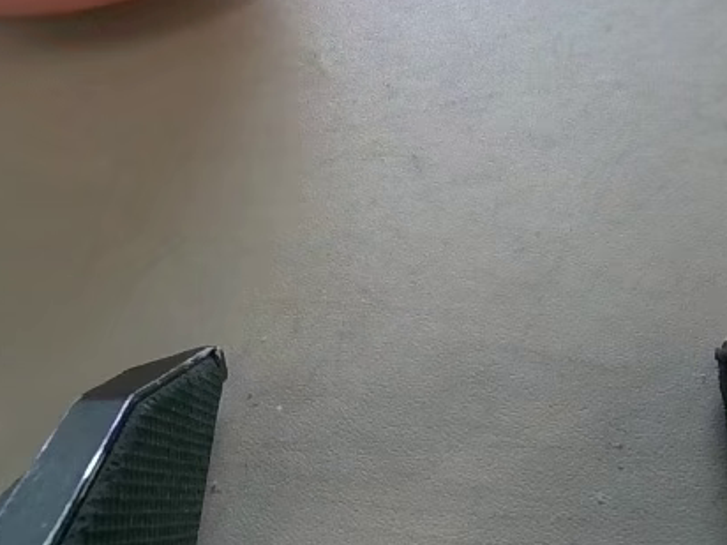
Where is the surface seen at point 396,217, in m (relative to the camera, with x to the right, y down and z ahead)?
(0.006, -0.009, 0.119)

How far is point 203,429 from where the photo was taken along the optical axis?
0.286 ft

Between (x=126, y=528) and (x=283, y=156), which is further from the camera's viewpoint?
(x=283, y=156)

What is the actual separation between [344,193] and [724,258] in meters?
0.063

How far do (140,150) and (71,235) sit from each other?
0.021m

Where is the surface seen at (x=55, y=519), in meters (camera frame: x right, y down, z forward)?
(-0.027, 0.022, 0.061)

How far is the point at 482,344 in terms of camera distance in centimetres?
10.5

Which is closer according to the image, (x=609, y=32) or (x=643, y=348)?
(x=643, y=348)

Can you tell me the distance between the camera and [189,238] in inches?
4.78

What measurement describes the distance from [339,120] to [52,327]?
6.1 cm

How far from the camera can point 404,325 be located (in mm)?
108

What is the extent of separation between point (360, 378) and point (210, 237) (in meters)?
0.038

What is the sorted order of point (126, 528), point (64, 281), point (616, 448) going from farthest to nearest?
point (64, 281)
point (616, 448)
point (126, 528)

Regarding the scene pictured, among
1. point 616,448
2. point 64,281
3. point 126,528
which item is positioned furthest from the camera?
point 64,281

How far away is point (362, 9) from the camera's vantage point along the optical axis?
148 mm

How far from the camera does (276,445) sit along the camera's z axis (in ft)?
0.330

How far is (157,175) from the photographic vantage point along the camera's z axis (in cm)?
13.0

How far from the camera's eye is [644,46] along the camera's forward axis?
0.134m

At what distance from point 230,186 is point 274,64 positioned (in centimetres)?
3.1

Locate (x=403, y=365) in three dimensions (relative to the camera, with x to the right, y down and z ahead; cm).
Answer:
(0.6, 1.4, 10.4)

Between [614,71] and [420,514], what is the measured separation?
9.0 cm

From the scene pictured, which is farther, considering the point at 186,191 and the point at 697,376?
the point at 186,191

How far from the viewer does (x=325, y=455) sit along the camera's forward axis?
99 mm
